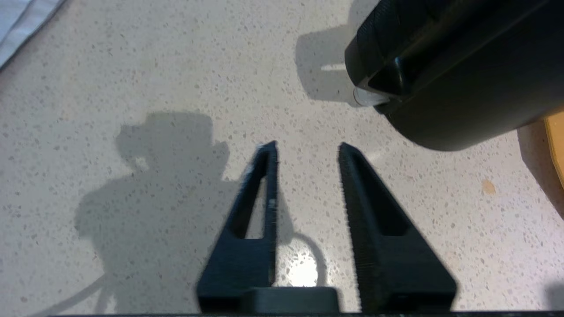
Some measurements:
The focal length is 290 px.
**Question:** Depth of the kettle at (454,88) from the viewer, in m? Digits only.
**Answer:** 0.191

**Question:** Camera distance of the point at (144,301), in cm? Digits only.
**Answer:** 21.1

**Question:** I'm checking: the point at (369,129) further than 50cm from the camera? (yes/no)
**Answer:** No.

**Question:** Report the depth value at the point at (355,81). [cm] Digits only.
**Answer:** 18.8

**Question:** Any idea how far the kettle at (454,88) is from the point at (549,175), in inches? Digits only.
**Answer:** 7.3

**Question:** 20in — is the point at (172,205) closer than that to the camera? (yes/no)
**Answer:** Yes.

